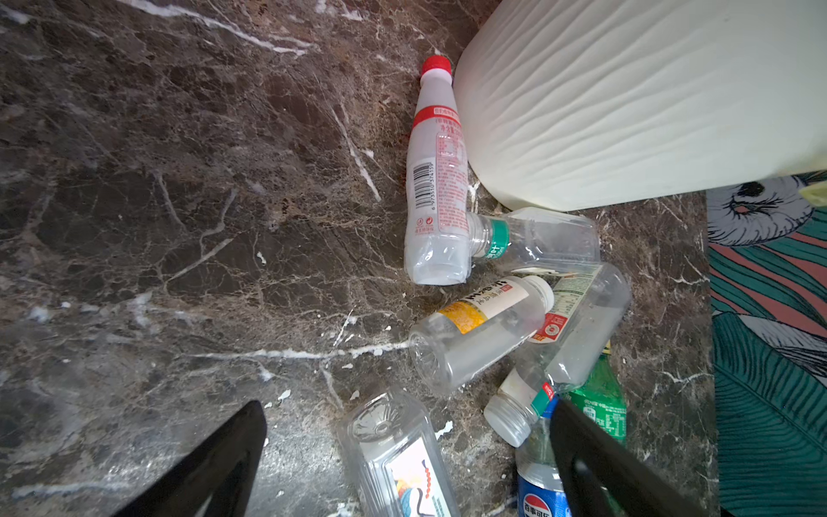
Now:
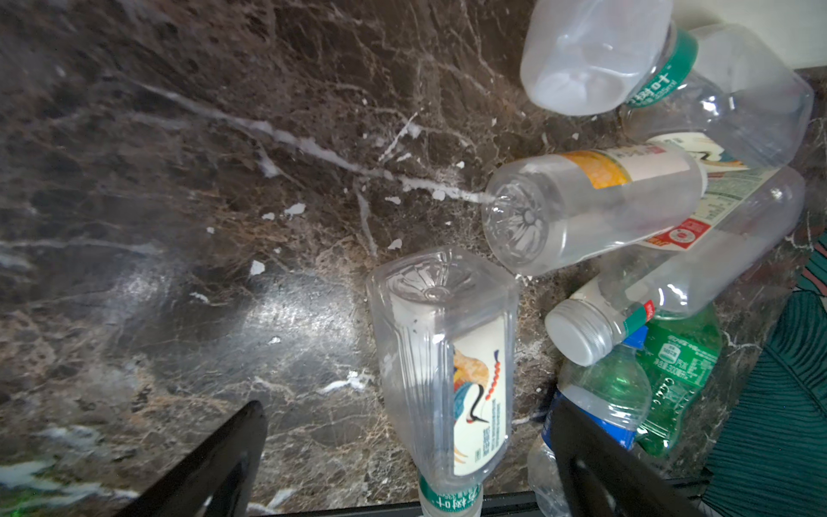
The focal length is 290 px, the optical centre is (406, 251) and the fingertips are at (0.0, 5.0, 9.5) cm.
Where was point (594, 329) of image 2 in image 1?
[512, 416]
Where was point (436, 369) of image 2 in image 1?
[384, 485]
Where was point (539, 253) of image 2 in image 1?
[443, 380]
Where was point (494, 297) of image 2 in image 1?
[413, 424]
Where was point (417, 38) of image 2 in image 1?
[344, 271]
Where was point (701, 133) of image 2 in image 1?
[534, 267]
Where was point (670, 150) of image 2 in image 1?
[516, 284]
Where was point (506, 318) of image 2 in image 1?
[423, 435]
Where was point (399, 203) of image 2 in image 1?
[352, 367]
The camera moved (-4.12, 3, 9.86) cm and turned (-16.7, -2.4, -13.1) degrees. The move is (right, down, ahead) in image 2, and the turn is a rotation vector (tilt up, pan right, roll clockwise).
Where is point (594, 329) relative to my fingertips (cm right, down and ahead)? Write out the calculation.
In image 1: (512, 416)
Lens distortion: small
With the camera's turn undone = (512, 416) rotated by (16.7, 2.4, 13.1) degrees = (485, 338)
Disparity in x = 485 − 594 = -109 px
Pixels from centre = 485 − 406 = 79 px
Depth = (focal length × move right − pixels from centre × move ahead) / disparity = (290 × (-4.12) − 79 × 9.86) / (-109) = (-1194.8 − 778.94) / (-109) = -1973.74 / (-109) = 18.1 cm
Right of the camera ≈ 11.8 cm
Down from the camera ≈ 4.6 cm
Offset = (right, down, depth) − fingertips = (11.8, 4.6, 18.1) − (0.0, 5.0, 9.5) = (11.8, -0.4, 8.6) cm
If I closed now, would that point be between the fingertips? no
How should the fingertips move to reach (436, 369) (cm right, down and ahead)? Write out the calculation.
In image 1: (384, 485)
Lens distortion: small
With the camera's turn undone = (384, 485) rotated by (16.7, 2.4, 13.1) degrees = (363, 362)
Disparity in x = 363 − 436 = -73 px
Pixels from centre = 363 − 406 = -43 px
Depth = (focal length × move right − pixels from centre × move ahead) / disparity = (290 × (-4.12) − (-43) × 9.86) / (-73) = (-1194.8 − (-423.98)) / (-73) = -770.82 / (-73) = 10.6 cm
Right of the camera ≈ 1.1 cm
Down from the camera ≈ 4.0 cm
Offset = (right, down, depth) − fingertips = (1.1, 4.0, 10.6) − (0.0, 5.0, 9.5) = (1.1, -1.0, 1.1) cm
If I closed now, would that point be between the fingertips? maybe
